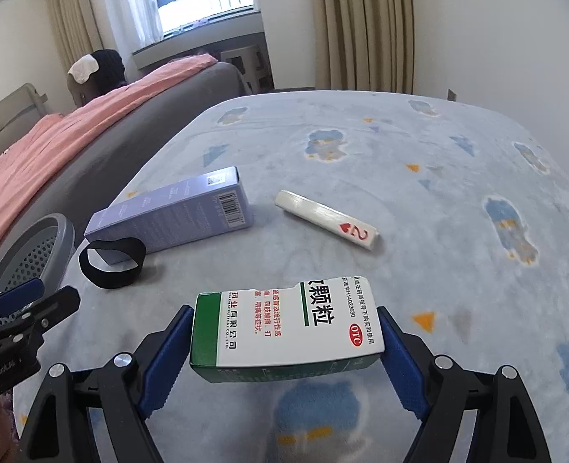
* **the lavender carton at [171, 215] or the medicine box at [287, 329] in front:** the medicine box
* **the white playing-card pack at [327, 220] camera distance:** 18.6 centimeters
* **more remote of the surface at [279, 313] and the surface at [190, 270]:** the surface at [190, 270]
